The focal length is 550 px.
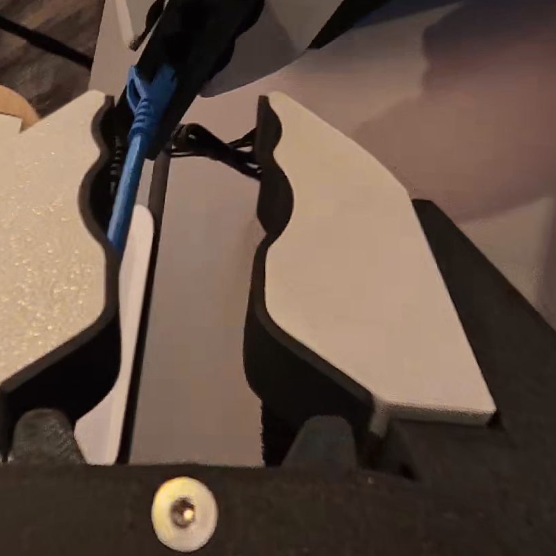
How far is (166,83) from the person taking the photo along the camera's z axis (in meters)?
0.169

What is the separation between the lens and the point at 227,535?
56mm

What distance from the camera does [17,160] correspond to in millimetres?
92

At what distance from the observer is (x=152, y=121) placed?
6.37 inches

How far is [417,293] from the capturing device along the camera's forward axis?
0.084 meters

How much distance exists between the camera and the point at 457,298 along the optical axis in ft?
0.276

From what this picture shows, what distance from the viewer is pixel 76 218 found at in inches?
3.32

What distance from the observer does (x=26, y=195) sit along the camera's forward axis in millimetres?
86

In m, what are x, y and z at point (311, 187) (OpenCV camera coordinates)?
(0.005, -0.017, 0.097)

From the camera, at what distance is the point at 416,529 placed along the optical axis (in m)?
0.059
